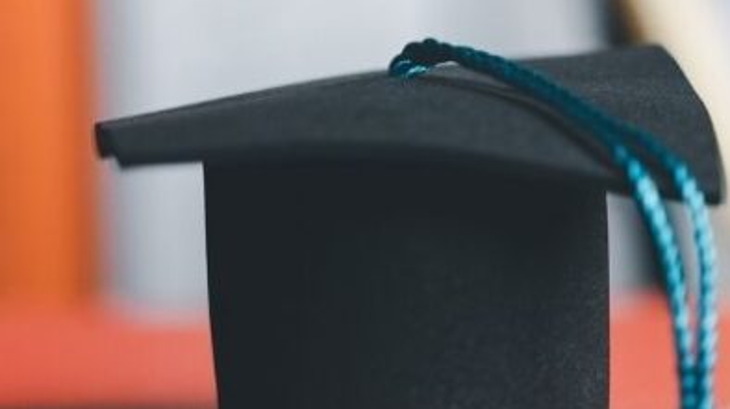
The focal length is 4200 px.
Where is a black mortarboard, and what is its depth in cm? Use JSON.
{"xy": [415, 252], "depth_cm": 34.6}
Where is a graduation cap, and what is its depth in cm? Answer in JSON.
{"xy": [504, 345], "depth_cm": 34.8}
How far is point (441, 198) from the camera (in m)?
0.346
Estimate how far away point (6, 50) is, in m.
0.544
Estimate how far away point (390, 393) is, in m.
0.345
